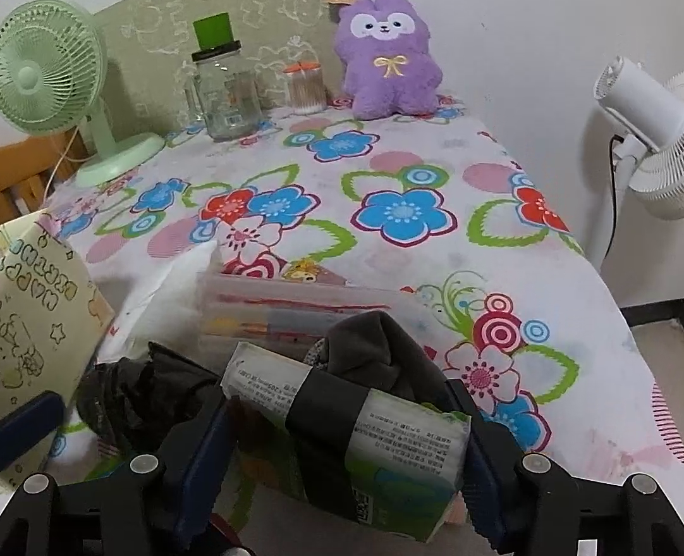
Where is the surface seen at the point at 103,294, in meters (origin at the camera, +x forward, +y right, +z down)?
(0.281, -0.198, 0.013)

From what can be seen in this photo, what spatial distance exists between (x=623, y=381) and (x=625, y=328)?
0.039 metres

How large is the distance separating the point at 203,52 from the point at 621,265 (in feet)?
3.463

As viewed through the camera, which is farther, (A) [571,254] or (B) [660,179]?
(B) [660,179]

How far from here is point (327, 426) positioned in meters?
0.092

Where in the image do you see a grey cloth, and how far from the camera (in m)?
(380,348), 0.115 m

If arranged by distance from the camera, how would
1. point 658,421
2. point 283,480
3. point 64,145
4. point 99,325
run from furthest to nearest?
point 64,145 > point 99,325 > point 658,421 > point 283,480

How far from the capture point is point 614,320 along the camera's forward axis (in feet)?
0.616

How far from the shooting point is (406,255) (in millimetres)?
259

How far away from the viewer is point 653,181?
46.1 cm

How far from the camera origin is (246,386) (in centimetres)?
10.3

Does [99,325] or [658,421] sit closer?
[658,421]

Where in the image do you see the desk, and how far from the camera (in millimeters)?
[406, 169], 359 millimeters

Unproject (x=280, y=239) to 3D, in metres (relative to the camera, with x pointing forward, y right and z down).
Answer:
(0.297, -0.047, -0.030)

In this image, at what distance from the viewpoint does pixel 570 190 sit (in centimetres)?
70.6

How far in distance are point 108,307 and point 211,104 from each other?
35.9cm

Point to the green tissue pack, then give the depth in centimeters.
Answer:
(361, 449), 8.7 centimeters

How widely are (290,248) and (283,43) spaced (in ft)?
1.513

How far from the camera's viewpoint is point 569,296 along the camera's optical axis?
0.682ft

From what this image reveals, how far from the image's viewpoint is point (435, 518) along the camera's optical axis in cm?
8.5
